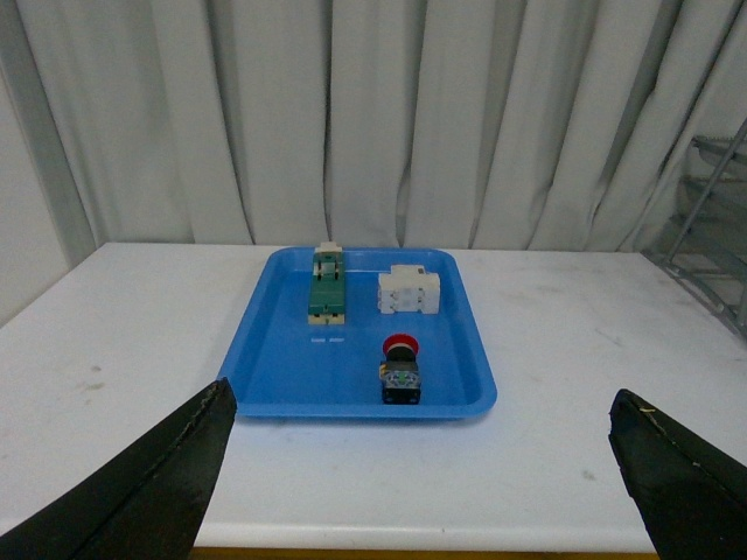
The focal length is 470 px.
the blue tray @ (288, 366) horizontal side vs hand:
Left.
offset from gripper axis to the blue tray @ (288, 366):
9.9 cm left; 25.7 cm down.
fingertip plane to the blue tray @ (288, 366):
31.5 cm.
